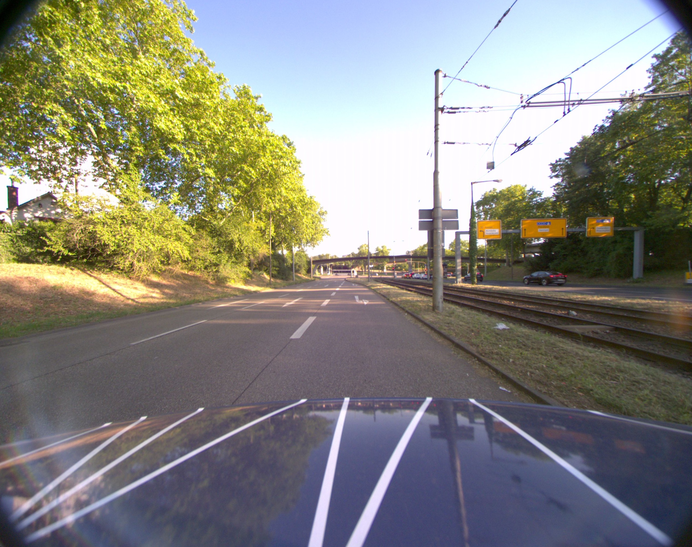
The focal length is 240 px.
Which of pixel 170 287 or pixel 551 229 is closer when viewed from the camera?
pixel 170 287

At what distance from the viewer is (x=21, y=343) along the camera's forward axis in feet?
21.9

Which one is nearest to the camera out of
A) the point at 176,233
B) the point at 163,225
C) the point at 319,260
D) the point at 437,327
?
the point at 437,327

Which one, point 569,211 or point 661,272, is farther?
point 569,211

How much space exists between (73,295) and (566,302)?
935 inches

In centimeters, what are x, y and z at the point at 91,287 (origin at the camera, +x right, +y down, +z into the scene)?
(-1358, 61, 1290)

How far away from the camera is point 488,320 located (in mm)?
8133

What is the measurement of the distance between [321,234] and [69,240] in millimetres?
53404

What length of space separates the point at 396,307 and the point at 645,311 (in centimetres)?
877

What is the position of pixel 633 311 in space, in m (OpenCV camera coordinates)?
(10.70, 1.30, 9.08)

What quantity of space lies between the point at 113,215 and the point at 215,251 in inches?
423

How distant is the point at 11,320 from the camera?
824 centimetres

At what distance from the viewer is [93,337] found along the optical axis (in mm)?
7294

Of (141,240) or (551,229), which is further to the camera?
(551,229)

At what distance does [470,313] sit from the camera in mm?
9476

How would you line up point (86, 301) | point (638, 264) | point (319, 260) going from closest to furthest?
point (86, 301) → point (638, 264) → point (319, 260)

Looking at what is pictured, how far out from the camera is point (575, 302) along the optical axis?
1153 centimetres

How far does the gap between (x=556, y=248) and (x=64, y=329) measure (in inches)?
1957

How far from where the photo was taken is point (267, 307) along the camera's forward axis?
504 inches

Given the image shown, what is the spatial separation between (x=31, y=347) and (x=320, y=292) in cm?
1663

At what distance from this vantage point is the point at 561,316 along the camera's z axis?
29.1ft

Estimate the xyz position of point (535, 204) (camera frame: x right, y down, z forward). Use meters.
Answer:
(29.11, -10.99, 37.57)

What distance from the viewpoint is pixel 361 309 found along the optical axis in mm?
11282
